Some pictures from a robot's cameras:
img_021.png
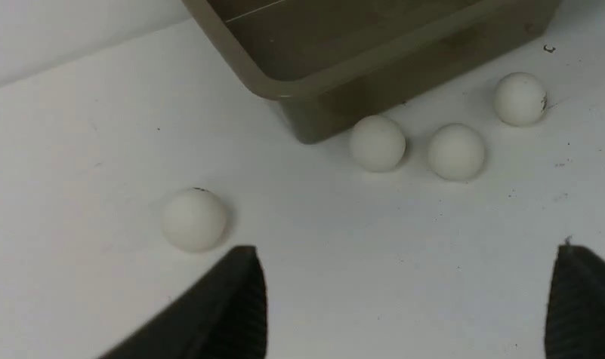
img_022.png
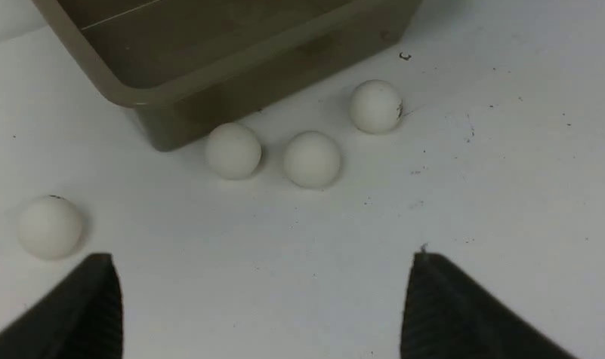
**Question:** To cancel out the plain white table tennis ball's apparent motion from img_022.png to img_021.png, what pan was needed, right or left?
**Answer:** Right

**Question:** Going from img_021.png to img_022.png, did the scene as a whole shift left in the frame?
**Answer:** Yes

